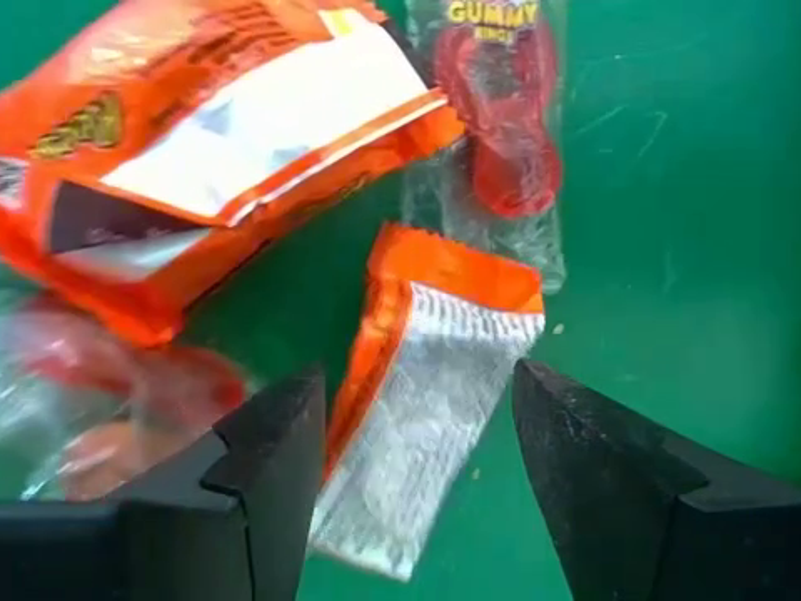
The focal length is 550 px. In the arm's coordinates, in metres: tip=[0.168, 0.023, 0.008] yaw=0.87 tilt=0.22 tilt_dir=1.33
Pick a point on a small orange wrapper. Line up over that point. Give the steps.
Small orange wrapper: pixel (426, 393)
Going straight down, the gripper lands at: (430, 383)
Error right in the image ≈ 0.000 m
Error up in the image ≈ -0.001 m
Image right, in the arm's axes = (cos(yaw), sin(yaw)) = (cos(0.87), sin(0.87)) = (0.645, 0.764)
Image up, in the arm's axes = (-sin(yaw), cos(yaw)) = (-0.764, 0.645)
Move = error right × image right + error up × image up = 0.000 × (0.645, 0.764) + (-0.001) × (-0.764, 0.645) = (0.001, -0.001) m
Goal = tip + move = (0.168, 0.023) + (0.001, -0.001) = (0.169, 0.022) m
Length of the move = √(0.001² + (-0.001)²) = 0.001 m
Already lined up (within 0.02 m)? 0.001 < 0.02, so yes
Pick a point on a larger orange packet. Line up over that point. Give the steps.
Larger orange packet: pixel (177, 142)
Going straight down, the gripper lands at: (430, 383)
Error right in the image ≈ -0.045 m
Error up in the image ≈ 0.047 m
Image right, in the arm's axes = (cos(yaw), sin(yaw)) = (cos(0.87), sin(0.87)) = (0.645, 0.764)
Image up, in the arm's axes = (-sin(yaw), cos(yaw)) = (-0.764, 0.645)
Move = error right × image right + error up × image up = -0.045 × (0.645, 0.764) + 0.047 × (-0.764, 0.645) = (-0.065, -0.004) m
Goal = tip + move = (0.168, 0.023) + (-0.065, -0.004) = (0.103, 0.019) m
Length of the move = √((-0.065)² + (-0.004)²) = 0.065 m
Already lined up (within 0.02 m)? 0.065 ≥ 0.02, so no
